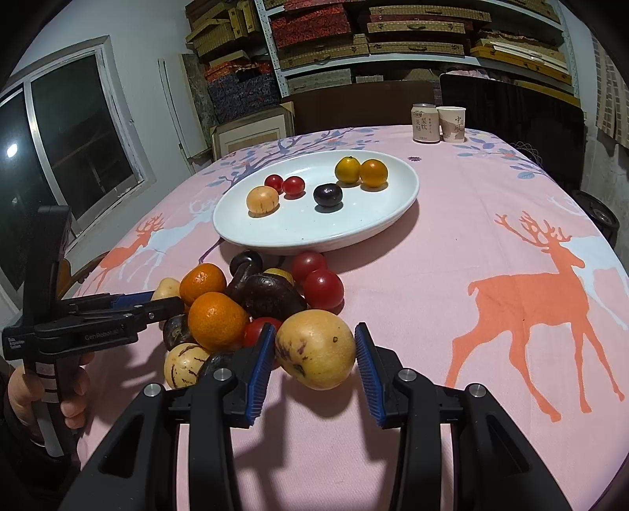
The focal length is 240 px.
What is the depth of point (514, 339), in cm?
12.2
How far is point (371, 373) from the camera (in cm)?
7.9
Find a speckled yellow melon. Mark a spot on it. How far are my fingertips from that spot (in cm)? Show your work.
Where the fingertips would meet: at (318, 334), depth ≈ 12.9 cm
Speckled yellow melon: at (315, 348), depth ≈ 10.6 cm
Forward = object depth − fingertip depth = 10.6 − 12.9 = -2.3 cm
Right of the fingertips ≈ -0.1 cm
Down from the fingertips ≈ 0.0 cm
Straight-line distance = √(forward² + right² + down²) = √((-2.3)² + (-0.1)² + 0.0²) = 2.3 cm
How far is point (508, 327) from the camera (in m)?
0.130
